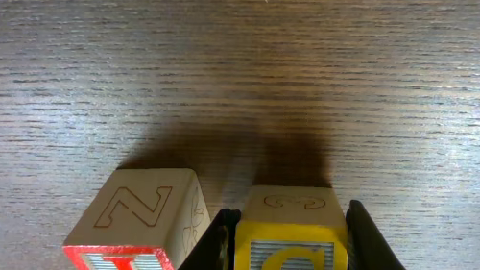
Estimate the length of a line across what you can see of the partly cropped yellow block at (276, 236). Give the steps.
Physical size ≈ 2.9 cm
Edges: (236, 236), (347, 236)
Size in the image = 347 − 236 = 111 px
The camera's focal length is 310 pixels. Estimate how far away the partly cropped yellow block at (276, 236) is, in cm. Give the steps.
Depth = focal length × physical size / size in the image = 310 × 2.9 / 111 = 8.1 cm
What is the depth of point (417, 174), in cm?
10.5
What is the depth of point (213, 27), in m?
0.08
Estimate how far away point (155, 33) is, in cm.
8.3
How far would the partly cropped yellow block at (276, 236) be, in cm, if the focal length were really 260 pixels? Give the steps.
Depth = focal length × physical size / size in the image = 260 × 2.9 / 111 = 6.8 cm
